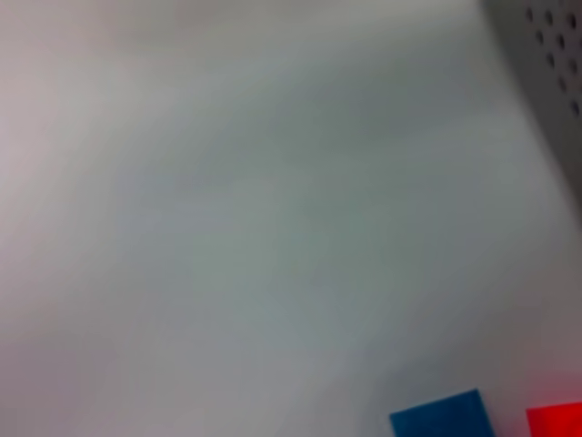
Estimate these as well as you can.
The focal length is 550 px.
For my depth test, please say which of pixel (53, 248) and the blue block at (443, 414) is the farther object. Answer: Pixel (53, 248).
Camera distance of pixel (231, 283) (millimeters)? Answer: 222 mm.
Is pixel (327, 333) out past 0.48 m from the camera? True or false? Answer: False.
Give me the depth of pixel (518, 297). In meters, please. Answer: 0.209 m.
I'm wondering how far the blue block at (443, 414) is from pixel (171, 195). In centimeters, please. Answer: 13.8 cm.
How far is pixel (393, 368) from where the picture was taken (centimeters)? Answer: 20.4 cm.
